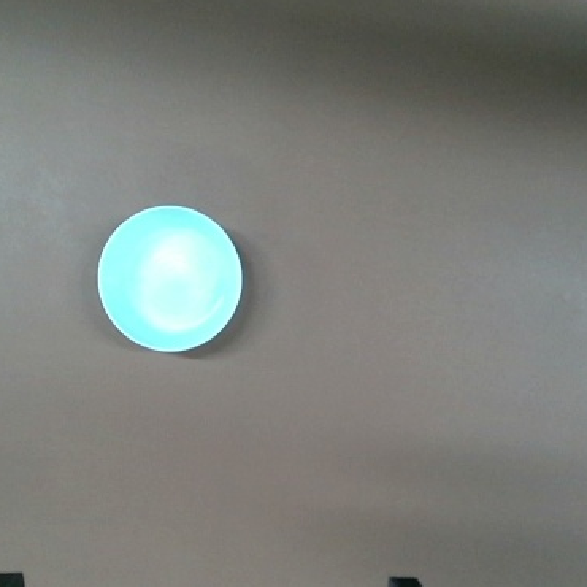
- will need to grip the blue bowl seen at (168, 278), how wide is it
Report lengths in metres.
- Roughly 0.124 m.
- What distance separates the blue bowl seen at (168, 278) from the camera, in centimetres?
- The depth is 54.3 cm.
